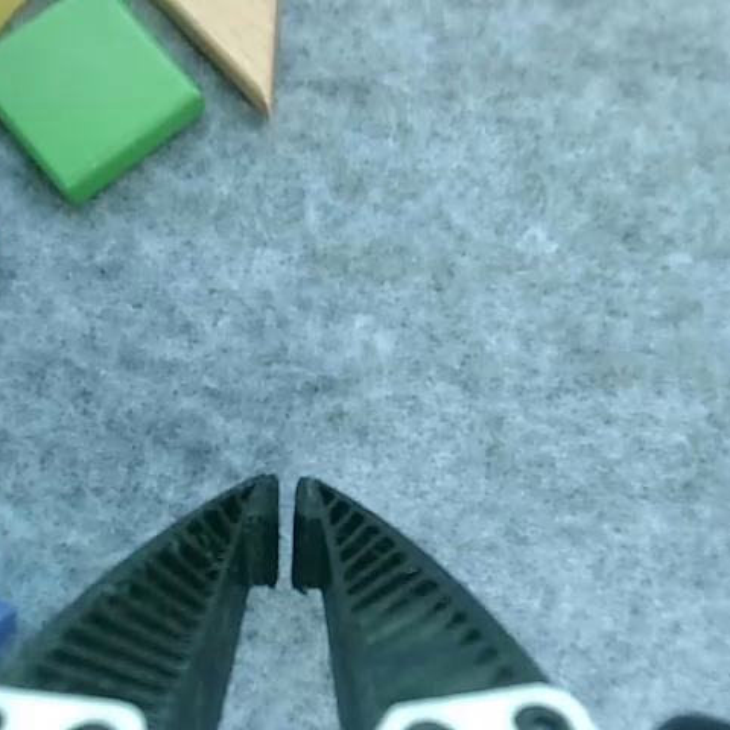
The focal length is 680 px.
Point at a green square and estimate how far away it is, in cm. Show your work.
Location: (81, 82)
Endpoints: (19, 138), (153, 39)
Apparent size = sqrt((153 - 19)**2 + (138 - 39)**2) = 167 px
Physical size ~ 3.4 cm
Depth = focal length * physical size / apparent size = 680 * 3.4 / 167 = 13.8 cm
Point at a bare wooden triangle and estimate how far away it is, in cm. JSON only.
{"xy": [236, 31], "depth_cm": 14.4}
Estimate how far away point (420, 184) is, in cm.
14.9
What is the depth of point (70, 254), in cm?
14.3
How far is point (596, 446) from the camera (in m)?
0.14
